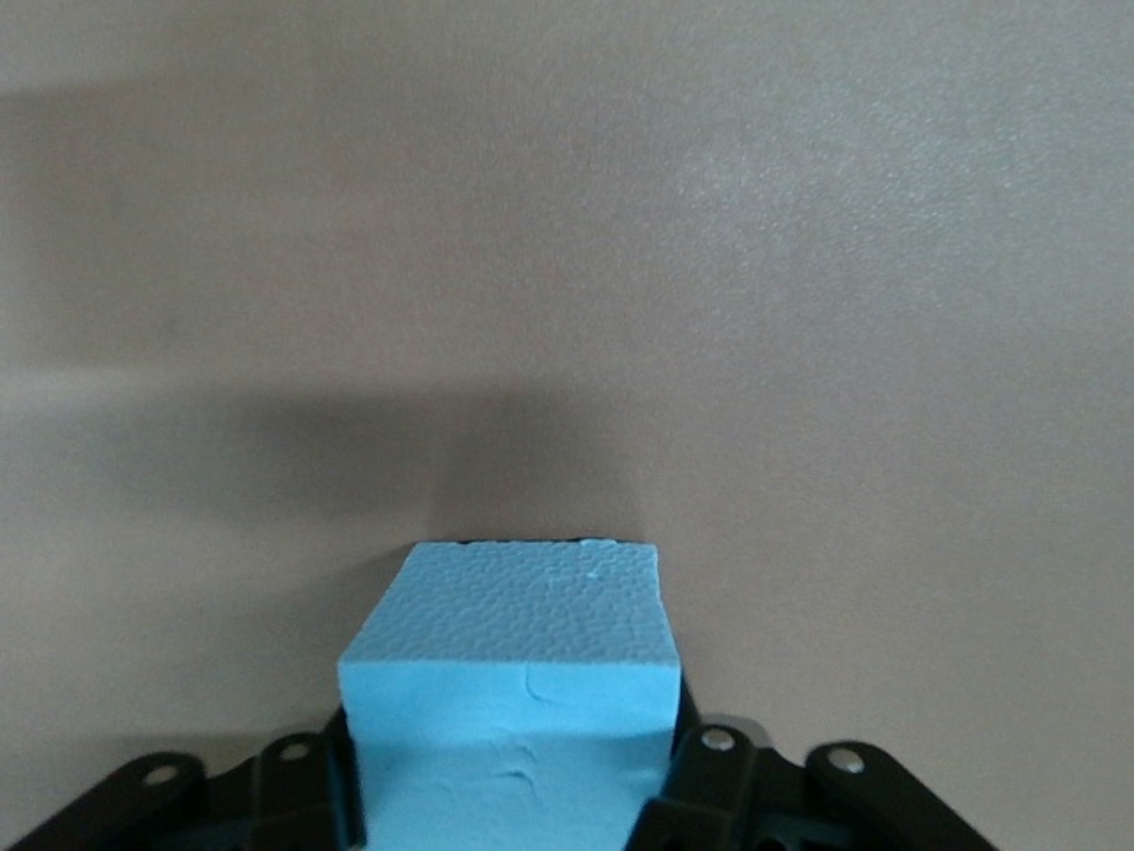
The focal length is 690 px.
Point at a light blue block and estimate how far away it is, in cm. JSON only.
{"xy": [509, 678], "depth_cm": 11.3}
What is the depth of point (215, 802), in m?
0.107
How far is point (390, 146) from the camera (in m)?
0.158
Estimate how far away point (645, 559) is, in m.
0.159
